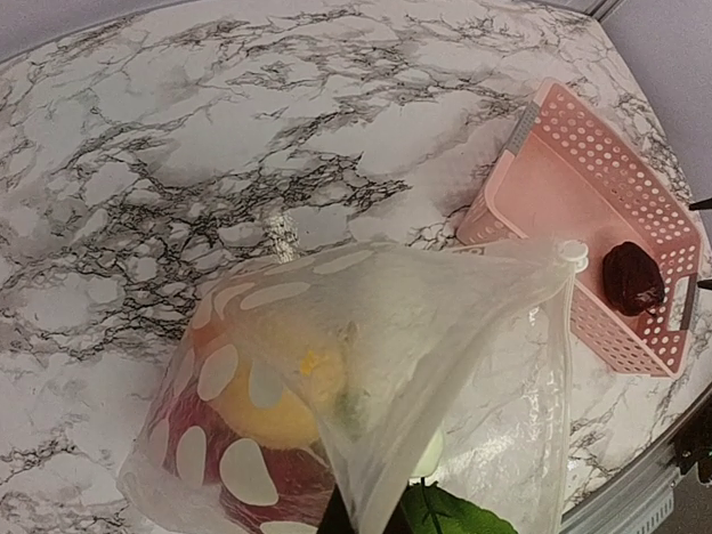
the surface at (644, 23) distance from lens ... 49.6 centimetres
d(the surface at (280, 158), the surface at (644, 23)) ... 74.2 centimetres
dist the surface at (78, 409) to the surface at (670, 219) ... 67.0 centimetres
the surface at (670, 219) camera distance ... 37.1 centimetres
proximity winner the surface at (78, 409) vs the surface at (638, 515) ... the surface at (78, 409)
